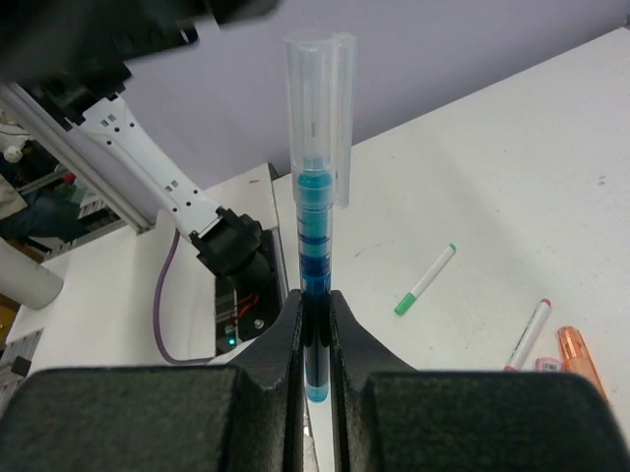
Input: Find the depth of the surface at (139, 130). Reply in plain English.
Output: The surface at (139, 130) sits about 47.3 centimeters away.
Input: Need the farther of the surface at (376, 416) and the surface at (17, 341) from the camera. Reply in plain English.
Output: The surface at (17, 341) sits farther back.
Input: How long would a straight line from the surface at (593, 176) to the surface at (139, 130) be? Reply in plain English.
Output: About 59.6 centimeters.
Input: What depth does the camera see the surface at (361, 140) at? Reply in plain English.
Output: I'd estimate 80.1 centimeters.
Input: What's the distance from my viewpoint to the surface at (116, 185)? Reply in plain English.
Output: 76.1 centimeters, roughly.
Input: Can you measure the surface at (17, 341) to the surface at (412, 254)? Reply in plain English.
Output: My estimate is 77.6 centimeters.
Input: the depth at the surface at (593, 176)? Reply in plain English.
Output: Estimated at 51.9 centimeters.
